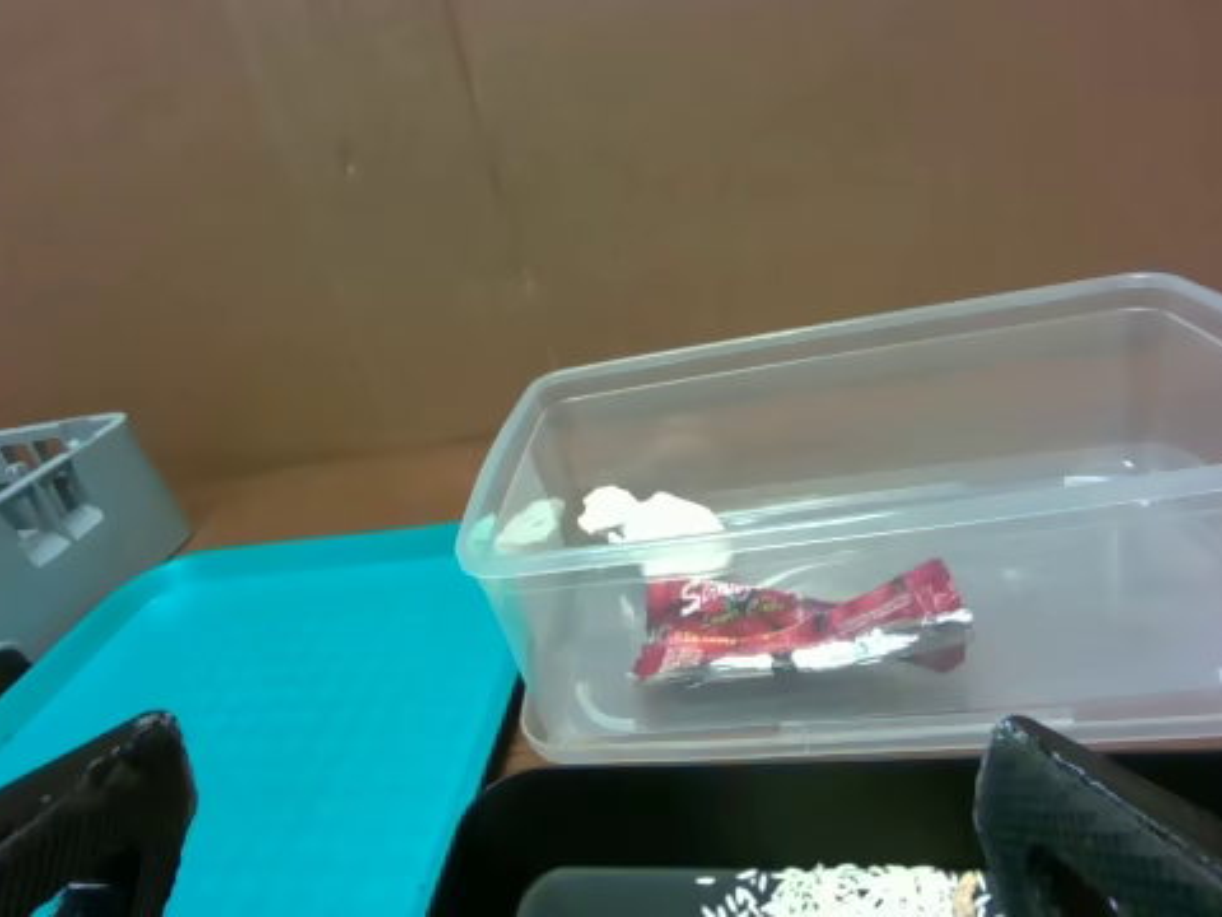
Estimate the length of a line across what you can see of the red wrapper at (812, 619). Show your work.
Actual size ≈ 11.5 cm
Endpoints: (648, 627), (968, 613)
Size in pixels = sqrt((968 - 648)^2 + (627 - 613)^2) = 320 px
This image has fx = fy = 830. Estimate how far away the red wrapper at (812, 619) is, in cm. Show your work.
Depth = focal length * actual size / size in pixels = 830 * 11.5 / 320 = 29.8 cm
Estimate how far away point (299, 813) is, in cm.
34.6
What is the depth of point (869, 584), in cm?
29.1
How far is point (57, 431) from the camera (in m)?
0.608
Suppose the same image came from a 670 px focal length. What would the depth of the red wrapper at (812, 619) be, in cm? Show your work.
Depth = focal length * actual size / size in pixels = 670 * 11.5 / 320 = 24.1 cm
